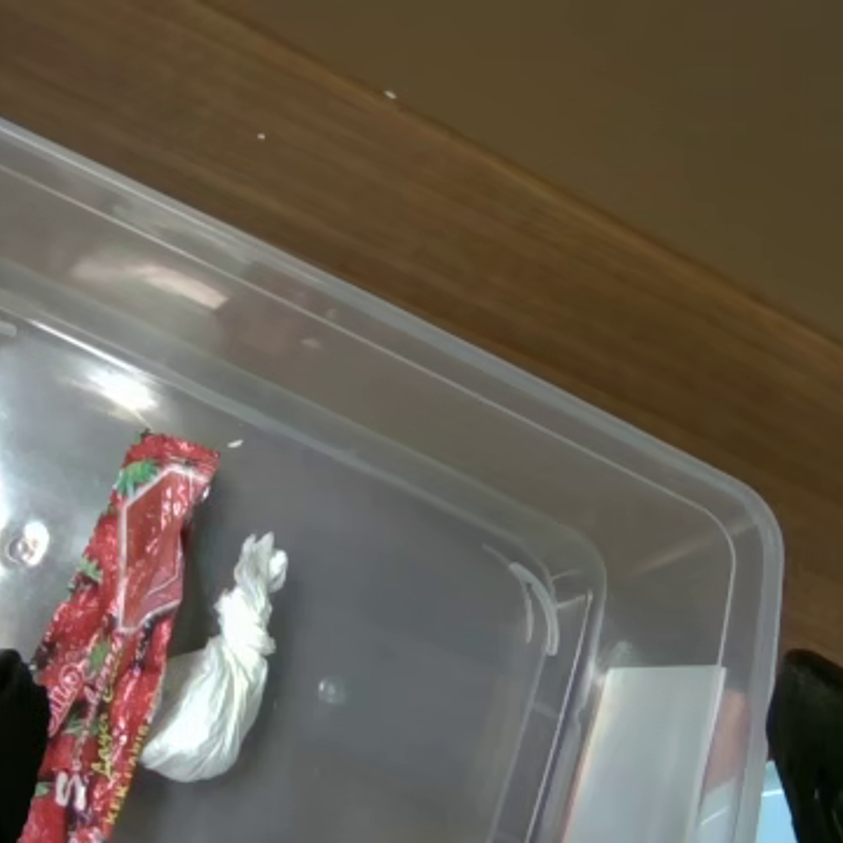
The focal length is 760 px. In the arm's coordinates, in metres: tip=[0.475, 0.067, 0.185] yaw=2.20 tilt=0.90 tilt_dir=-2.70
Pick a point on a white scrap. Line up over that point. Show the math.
White scrap: pixel (221, 680)
Spot straight below the gripper: (277, 738)
Offset right in the picture: about -0.021 m
Offset up in the picture: about 0.017 m
Picture right, in the arm's axes = (cos(yaw), sin(yaw)) = (cos(2.20), sin(2.20)) = (-0.589, 0.808)
Picture up, in the arm's axes = (-sin(yaw), cos(yaw)) = (-0.808, -0.589)
Move = offset right * picture right + offset up * picture up = -0.021 * (-0.589, 0.808) + 0.017 * (-0.808, -0.589) = (-0.001, -0.027) m
New position = tip + move = (0.475, 0.067) + (-0.001, -0.027) = (0.474, 0.040) m
Distance to move = sqrt((-0.001)^2 + (-0.027)^2) = 0.027 m
Lined up already (within 0.02 m)? 0.027 >= 0.02, so no
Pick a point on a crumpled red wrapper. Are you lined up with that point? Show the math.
Crumpled red wrapper: pixel (115, 621)
Spot straight below the gripper: (277, 738)
Offset right in the picture: about -0.056 m
Offset up in the picture: about 0.033 m
Picture right, in the arm's axes = (cos(yaw), sin(yaw)) = (cos(2.20), sin(2.20)) = (-0.589, 0.808)
Picture up, in the arm's axes = (-sin(yaw), cos(yaw)) = (-0.808, -0.589)
Move = offset right * picture right + offset up * picture up = -0.056 * (-0.589, 0.808) + 0.033 * (-0.808, -0.589) = (0.006, -0.065) m
New position = tip + move = (0.475, 0.067) + (0.006, -0.065) = (0.481, 0.002) m
Distance to move = sqrt(0.006^2 + (-0.065)^2) = 0.065 m
Lined up (within 0.02 m)? 0.065 >= 0.02, so no
